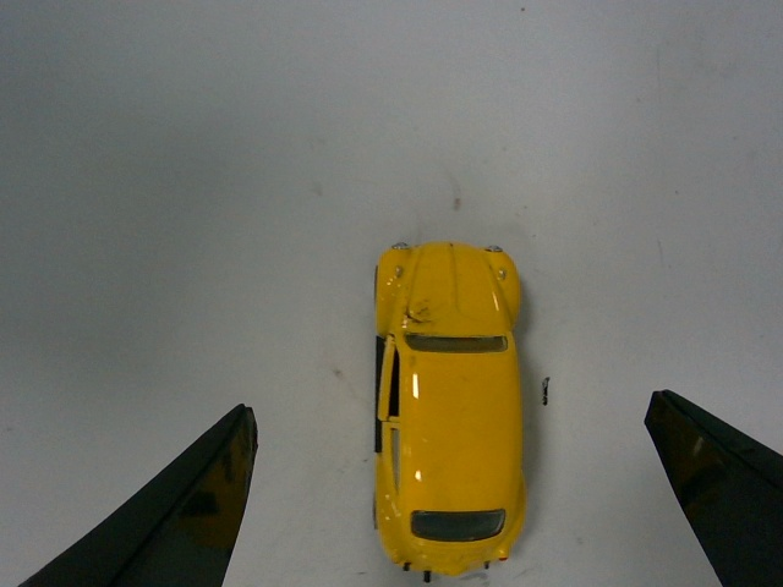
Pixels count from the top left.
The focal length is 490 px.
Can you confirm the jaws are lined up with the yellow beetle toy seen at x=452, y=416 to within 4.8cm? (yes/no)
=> yes
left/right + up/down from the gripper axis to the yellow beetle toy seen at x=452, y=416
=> 0.8cm to the right, 2.4cm down
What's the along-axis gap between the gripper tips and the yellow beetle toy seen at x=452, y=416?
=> 2.3cm
